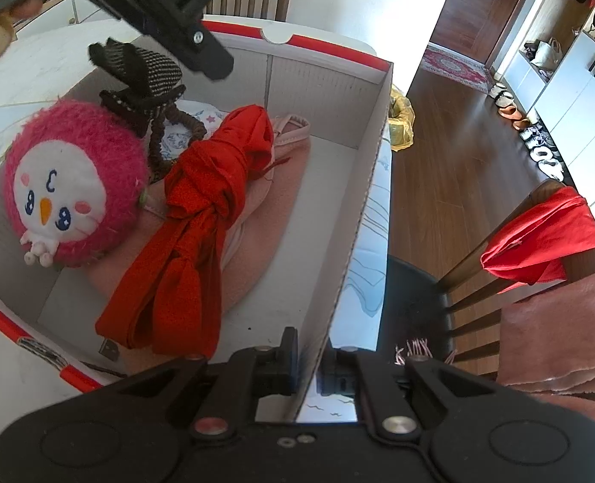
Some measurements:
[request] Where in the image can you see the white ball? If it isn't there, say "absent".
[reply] absent
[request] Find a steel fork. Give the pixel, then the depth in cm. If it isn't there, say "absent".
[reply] absent
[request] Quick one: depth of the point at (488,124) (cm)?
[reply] 176.5 cm.
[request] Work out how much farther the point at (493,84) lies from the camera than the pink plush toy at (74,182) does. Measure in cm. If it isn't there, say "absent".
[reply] 195.7 cm.
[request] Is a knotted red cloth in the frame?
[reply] Yep.
